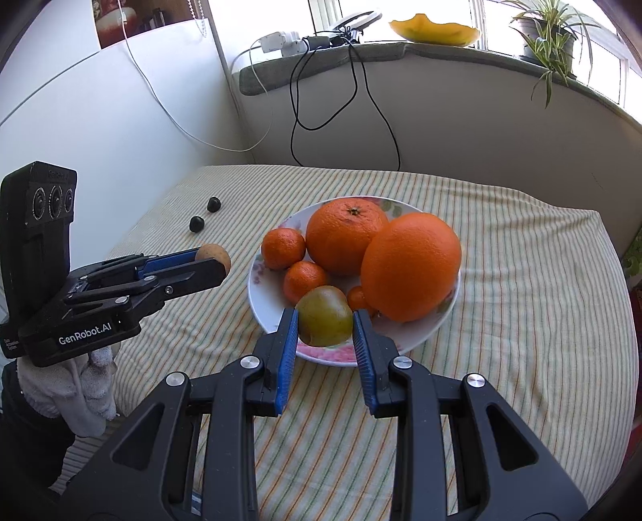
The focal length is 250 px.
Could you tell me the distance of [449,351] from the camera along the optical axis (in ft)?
0.52

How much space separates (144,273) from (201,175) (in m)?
0.42

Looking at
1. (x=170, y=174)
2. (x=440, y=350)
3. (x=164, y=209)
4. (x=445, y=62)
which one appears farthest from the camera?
(x=170, y=174)

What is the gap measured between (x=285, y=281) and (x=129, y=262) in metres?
0.13

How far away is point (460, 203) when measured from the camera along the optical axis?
0.875 feet

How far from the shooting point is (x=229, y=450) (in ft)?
0.14

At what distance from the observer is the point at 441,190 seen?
28.9 cm

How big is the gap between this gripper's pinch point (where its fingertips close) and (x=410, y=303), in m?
0.05

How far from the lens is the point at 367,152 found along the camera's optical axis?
525mm

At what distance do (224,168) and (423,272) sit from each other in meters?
0.47

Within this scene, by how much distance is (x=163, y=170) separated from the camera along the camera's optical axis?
0.45 m

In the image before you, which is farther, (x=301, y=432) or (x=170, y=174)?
(x=170, y=174)

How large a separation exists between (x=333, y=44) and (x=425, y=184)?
448 mm

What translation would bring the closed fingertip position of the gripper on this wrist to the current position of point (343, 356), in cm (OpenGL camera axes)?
(1.3, -3.0, -2.0)

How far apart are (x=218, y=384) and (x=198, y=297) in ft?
0.68

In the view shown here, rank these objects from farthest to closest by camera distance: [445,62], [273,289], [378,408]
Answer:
1. [445,62]
2. [273,289]
3. [378,408]

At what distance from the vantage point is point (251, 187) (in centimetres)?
38.2

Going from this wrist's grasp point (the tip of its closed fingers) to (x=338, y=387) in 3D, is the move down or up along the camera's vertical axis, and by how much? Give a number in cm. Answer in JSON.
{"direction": "down", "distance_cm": 6.0}

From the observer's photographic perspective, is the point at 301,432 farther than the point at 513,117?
No

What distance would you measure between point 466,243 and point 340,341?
0.612 ft

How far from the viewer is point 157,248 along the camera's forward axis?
329 mm

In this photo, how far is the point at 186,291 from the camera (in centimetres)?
12.4

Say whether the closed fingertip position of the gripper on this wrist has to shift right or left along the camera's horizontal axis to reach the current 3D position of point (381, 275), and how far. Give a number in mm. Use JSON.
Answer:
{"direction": "right", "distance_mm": 35}

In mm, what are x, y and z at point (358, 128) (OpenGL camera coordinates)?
(81, 275, -489)

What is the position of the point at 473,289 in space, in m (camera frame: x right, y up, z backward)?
(0.134, -0.032, -0.189)

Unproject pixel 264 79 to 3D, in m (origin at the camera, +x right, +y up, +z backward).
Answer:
(-0.139, 0.419, -0.476)

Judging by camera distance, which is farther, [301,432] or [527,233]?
[527,233]
